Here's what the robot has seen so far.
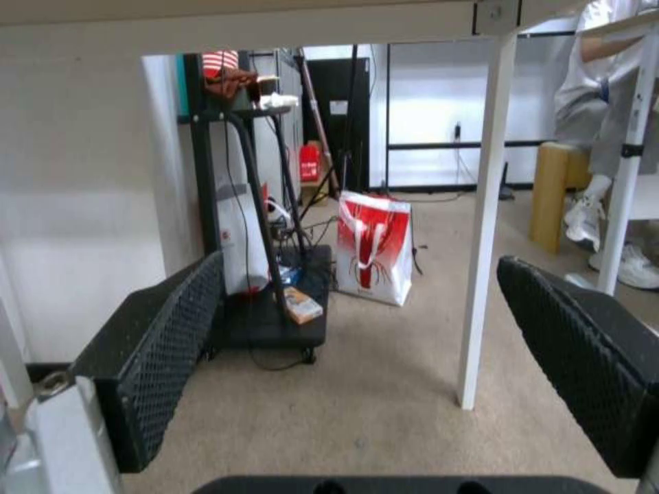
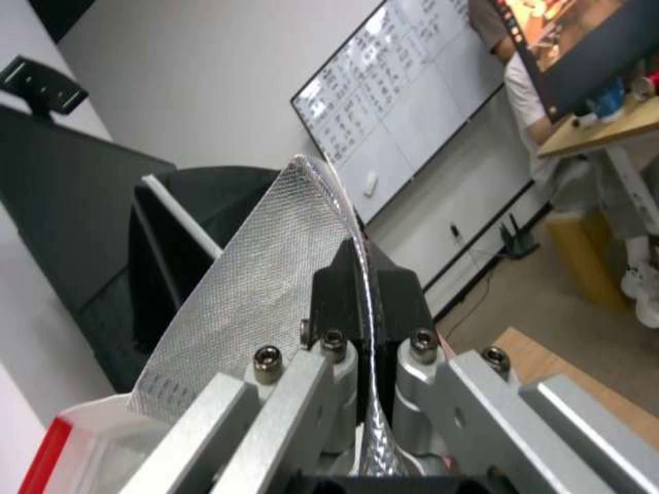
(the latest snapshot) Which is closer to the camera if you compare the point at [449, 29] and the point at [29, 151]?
The point at [29, 151]
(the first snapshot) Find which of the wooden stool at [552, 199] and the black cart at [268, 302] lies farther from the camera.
The wooden stool
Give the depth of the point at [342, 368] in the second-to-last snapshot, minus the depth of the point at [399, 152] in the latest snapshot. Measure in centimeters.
-139.2 cm
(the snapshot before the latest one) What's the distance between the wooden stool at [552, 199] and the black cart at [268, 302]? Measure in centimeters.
149.0 cm
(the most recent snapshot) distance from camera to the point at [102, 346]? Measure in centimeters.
71.1 cm
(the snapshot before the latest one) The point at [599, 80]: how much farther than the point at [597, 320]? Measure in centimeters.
147.0 cm
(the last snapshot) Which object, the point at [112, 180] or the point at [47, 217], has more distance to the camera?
The point at [112, 180]
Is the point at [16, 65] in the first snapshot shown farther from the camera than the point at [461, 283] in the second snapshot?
No
